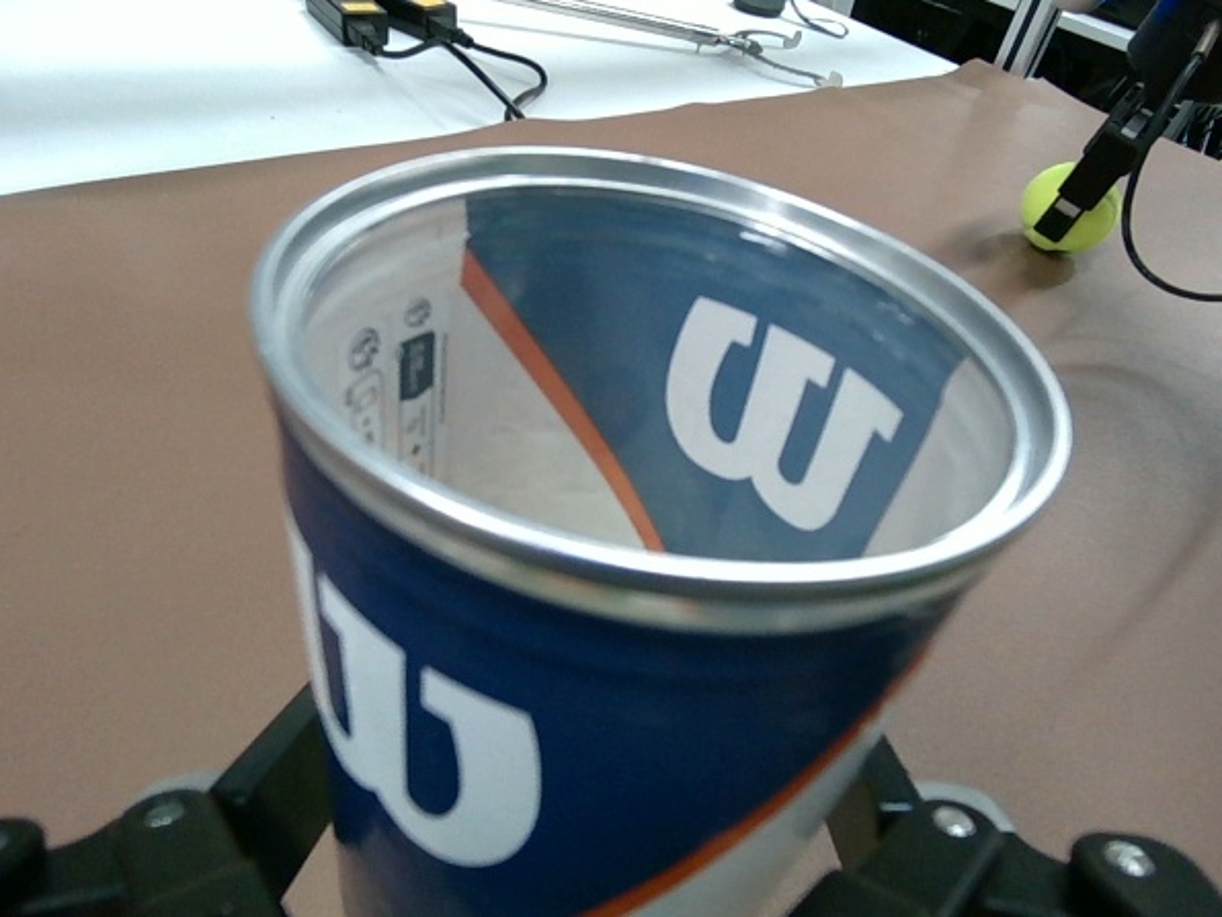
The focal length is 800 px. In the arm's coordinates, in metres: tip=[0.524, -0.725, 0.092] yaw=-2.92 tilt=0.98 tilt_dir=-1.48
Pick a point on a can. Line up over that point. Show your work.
Can: at (659, 454)
Where the gripper would land: (543, 906)
Error right in the image ≈ 0.007 m
Error up in the image ≈ 0.029 m
Image right, in the arm's axes = (cos(yaw), sin(yaw)) = (cos(-2.92), sin(-2.92)) = (-0.976, -0.220)
Image up, in the arm's axes = (-sin(yaw), cos(yaw)) = (0.220, -0.976)
Move = error right × image right + error up × image up = 0.007 × (-0.976, -0.220) + 0.029 × (0.220, -0.976) = (0.000, -0.030) m
Target = tip + move = (0.524, -0.725) + (0.000, -0.030) = (0.524, -0.755) m
Distance to move = √(0.000² + (-0.030)²) = 0.030 m
Lined up already (within 0.02 m)? 0.030 ≥ 0.02, so no
